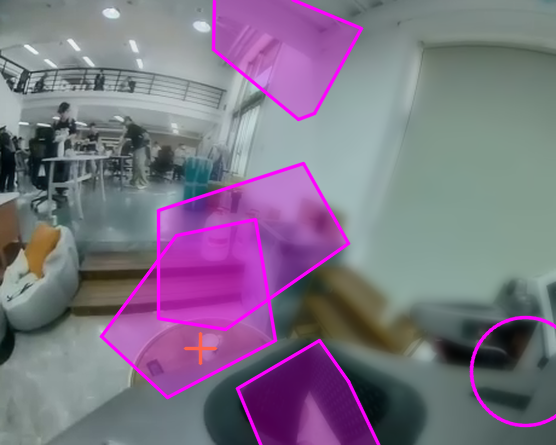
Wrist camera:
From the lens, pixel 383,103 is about 3.5 ft away.
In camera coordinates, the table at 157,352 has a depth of 1.9 ft.
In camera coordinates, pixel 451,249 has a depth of 2.7 ft.
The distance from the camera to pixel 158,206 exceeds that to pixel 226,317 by 5.1 ft.
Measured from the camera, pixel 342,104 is 4.7 ft away.
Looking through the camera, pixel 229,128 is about 18.8 ft away.
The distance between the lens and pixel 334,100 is 5.0 ft.
